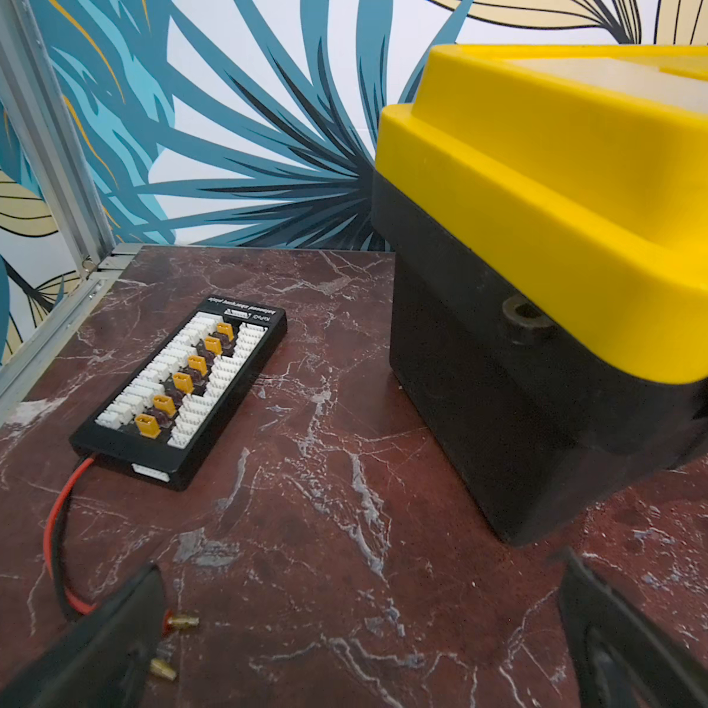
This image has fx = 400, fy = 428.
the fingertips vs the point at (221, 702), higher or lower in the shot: higher
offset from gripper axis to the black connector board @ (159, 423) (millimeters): 116 left, 49 down
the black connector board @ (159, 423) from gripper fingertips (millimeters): 177
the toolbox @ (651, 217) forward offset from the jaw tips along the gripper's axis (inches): 1.5
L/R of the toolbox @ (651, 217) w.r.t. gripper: right
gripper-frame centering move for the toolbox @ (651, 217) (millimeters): 71 right, 72 up
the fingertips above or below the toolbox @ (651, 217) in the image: below
